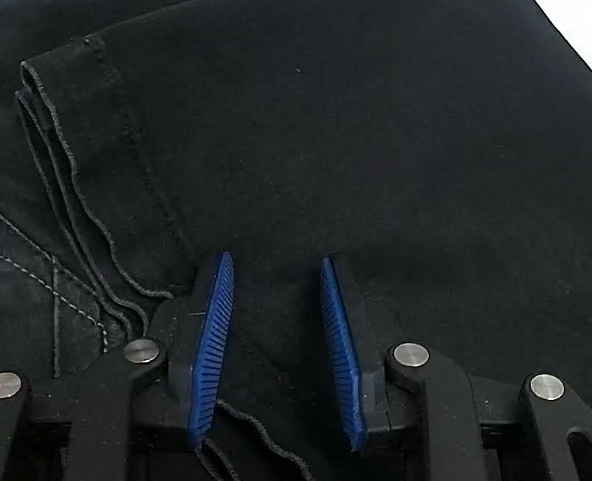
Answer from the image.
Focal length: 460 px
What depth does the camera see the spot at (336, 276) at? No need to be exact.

0.11 m

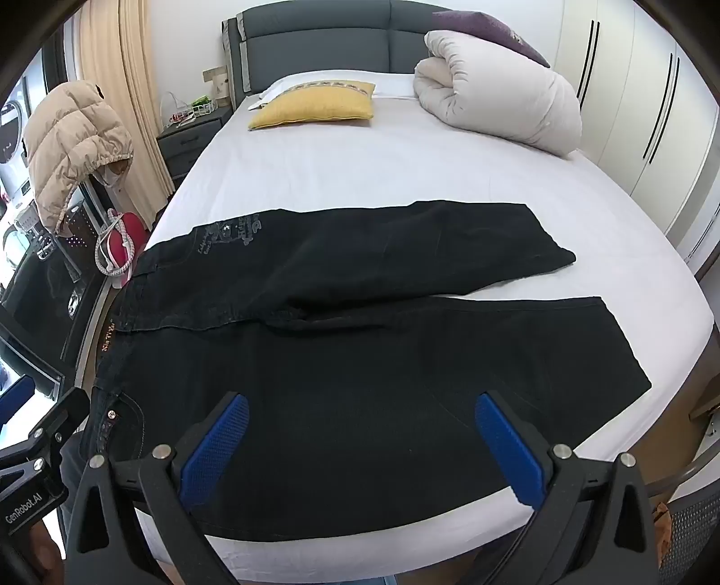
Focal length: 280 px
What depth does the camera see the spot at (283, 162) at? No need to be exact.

0.56 m

